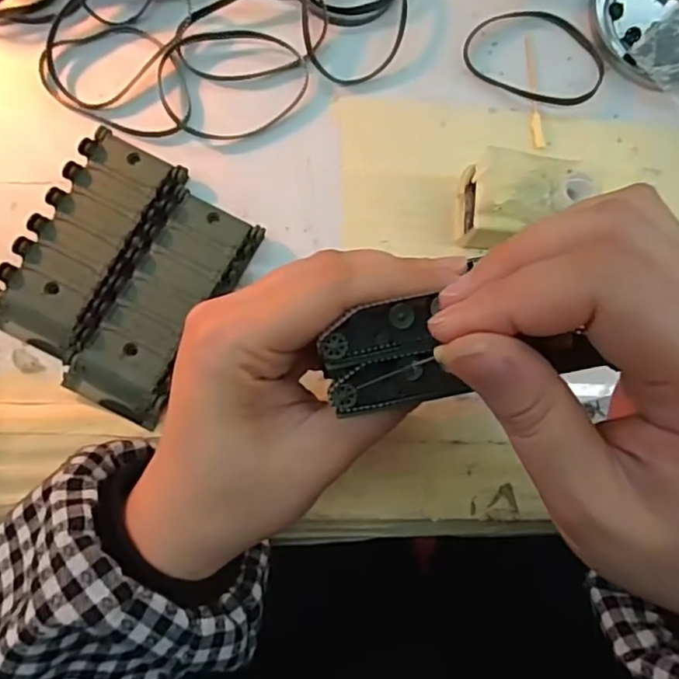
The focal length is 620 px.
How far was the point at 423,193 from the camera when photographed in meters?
0.29

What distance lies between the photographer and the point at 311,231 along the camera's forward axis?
0.940 ft

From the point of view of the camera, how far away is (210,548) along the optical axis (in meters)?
0.21

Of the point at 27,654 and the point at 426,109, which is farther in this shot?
the point at 426,109

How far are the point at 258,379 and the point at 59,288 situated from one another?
12.4 centimetres

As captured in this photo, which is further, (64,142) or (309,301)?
(64,142)

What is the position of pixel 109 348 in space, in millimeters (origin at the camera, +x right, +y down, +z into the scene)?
(-93, 3, 259)

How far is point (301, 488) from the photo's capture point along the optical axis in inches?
8.03

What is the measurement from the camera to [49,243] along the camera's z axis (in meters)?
0.27

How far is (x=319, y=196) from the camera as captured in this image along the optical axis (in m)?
0.29

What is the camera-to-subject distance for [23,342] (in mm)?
278

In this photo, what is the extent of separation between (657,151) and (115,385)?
275mm

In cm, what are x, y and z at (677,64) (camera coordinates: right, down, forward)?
(17.2, -14.0, 29.6)

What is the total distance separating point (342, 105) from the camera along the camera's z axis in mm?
293

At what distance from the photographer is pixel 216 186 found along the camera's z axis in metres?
0.29

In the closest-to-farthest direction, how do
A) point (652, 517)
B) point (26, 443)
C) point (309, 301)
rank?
point (652, 517), point (309, 301), point (26, 443)

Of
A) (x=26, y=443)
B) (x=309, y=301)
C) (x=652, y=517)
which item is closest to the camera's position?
(x=652, y=517)

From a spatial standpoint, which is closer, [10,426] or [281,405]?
[281,405]

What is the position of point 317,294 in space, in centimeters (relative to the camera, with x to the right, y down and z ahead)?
(-0.6, -1.4, 18.7)

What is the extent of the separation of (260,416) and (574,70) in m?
0.23

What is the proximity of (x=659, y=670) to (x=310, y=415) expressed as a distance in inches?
5.41

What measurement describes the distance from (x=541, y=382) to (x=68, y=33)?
0.27 m

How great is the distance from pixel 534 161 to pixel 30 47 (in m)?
0.24
